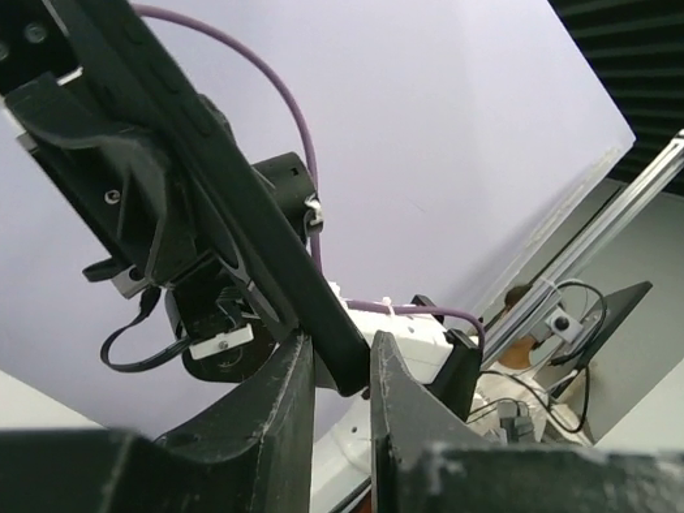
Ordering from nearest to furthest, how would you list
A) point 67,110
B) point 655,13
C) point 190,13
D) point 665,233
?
point 67,110 < point 190,13 < point 655,13 < point 665,233

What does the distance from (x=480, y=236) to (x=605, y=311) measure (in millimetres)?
248

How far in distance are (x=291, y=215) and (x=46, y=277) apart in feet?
1.766

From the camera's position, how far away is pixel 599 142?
90.5cm

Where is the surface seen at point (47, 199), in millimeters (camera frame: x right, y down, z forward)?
(-382, -73, 678)

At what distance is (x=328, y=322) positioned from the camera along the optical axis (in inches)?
5.52

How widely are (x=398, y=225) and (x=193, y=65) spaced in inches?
14.96

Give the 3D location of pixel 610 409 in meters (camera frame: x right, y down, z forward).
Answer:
(1.403, 0.799, 2.574)

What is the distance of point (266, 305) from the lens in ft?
0.544

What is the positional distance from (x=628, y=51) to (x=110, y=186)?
307.0 centimetres

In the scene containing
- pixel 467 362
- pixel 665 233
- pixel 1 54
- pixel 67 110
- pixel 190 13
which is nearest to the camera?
pixel 67 110

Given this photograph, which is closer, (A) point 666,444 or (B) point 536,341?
(B) point 536,341

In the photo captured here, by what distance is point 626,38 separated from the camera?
2639 mm

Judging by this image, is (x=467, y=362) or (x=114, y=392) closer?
(x=467, y=362)

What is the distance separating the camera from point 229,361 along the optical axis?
1.110 feet

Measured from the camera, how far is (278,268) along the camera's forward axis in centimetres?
14.0

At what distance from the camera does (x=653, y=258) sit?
3028 mm

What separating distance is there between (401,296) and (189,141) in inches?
30.05

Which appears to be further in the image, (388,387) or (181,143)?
(181,143)

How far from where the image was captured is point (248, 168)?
14.4 centimetres

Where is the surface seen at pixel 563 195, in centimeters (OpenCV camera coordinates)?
(40.1, -10.9, 91.7)

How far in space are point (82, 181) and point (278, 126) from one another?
1.774ft

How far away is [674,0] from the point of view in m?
2.214
